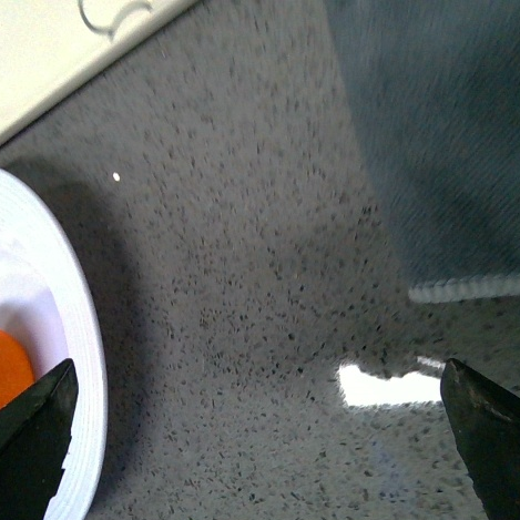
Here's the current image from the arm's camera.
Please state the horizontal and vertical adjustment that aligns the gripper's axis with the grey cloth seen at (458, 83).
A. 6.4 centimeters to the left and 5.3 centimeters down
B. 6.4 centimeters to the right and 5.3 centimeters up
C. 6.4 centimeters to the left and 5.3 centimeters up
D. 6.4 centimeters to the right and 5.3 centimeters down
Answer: B. 6.4 centimeters to the right and 5.3 centimeters up
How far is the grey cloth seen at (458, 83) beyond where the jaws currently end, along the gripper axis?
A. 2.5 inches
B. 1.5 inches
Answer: A. 2.5 inches
